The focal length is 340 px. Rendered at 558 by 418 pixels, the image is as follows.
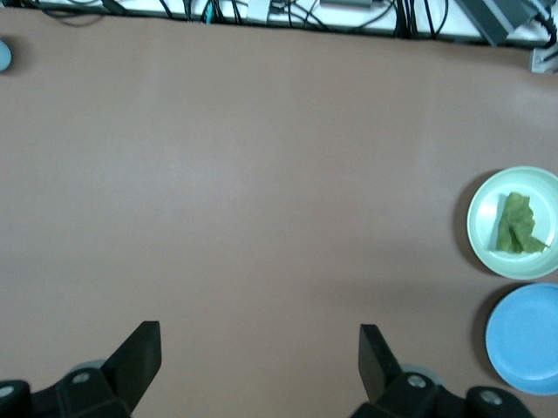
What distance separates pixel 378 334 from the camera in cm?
13.6

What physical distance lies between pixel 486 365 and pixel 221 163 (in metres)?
0.618

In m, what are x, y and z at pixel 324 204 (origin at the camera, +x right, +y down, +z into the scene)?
(0.079, -0.016, 0.622)

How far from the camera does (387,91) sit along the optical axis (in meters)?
0.621

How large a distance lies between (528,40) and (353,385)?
71.2cm

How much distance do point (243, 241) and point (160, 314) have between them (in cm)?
20.6

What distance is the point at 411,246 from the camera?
24.48 inches

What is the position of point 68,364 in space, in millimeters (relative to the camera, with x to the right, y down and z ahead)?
(-398, 284, 625)

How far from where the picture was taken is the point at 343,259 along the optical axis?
0.622m

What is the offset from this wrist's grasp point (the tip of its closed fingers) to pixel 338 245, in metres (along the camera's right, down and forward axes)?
(0.115, -0.003, 0.458)

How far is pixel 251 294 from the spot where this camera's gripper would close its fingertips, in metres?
0.469

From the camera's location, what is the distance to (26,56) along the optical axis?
2.046 feet

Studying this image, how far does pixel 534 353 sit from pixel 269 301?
49.7 centimetres

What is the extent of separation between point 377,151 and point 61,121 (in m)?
0.590

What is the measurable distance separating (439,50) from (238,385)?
72.6 cm

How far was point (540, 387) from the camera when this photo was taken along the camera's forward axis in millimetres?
611

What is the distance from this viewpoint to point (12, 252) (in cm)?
62.5

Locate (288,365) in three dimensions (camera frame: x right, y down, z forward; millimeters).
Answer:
(12, 283, 623)

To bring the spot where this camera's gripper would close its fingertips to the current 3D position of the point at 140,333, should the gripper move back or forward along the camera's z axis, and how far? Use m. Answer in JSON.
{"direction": "back", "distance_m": 0.026}

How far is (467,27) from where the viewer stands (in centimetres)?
61.8

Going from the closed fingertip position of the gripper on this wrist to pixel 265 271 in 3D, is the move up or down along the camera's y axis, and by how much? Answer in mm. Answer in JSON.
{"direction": "down", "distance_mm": 45}

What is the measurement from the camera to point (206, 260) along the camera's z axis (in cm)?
62.3
